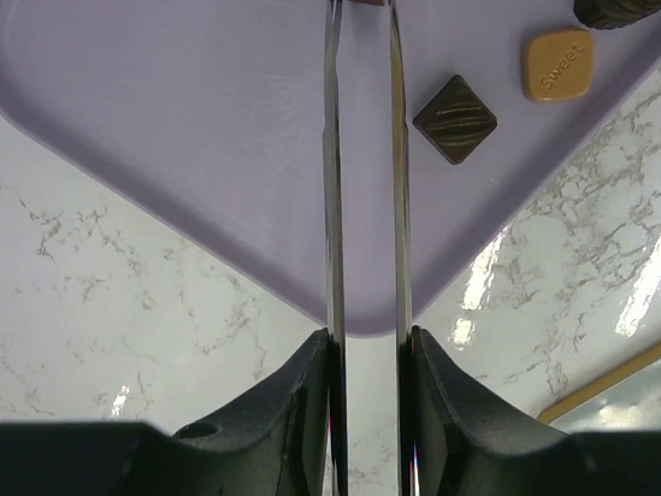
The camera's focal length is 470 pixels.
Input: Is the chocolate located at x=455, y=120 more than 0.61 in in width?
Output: yes
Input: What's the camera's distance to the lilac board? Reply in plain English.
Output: 7.8 in or so.
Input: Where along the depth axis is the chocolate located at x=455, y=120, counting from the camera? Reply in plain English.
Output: Around 7.5 in.
